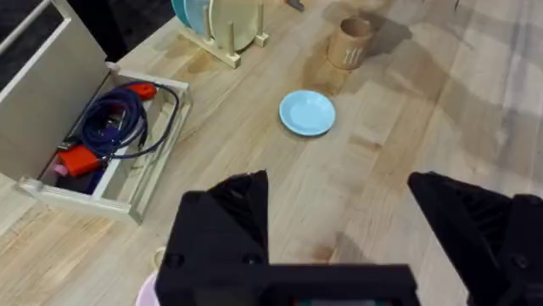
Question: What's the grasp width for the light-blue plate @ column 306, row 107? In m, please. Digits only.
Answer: 0.079

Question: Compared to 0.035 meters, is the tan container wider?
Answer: Yes.

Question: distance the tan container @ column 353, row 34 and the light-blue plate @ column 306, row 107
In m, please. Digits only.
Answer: 0.153

